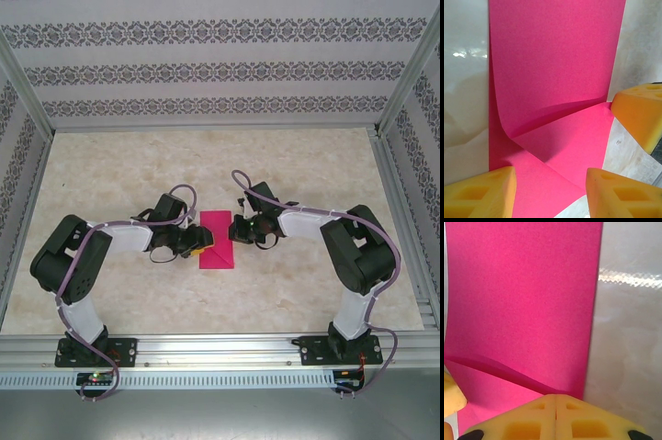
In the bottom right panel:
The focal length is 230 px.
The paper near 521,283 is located 56 mm from the end effector's fingertips.
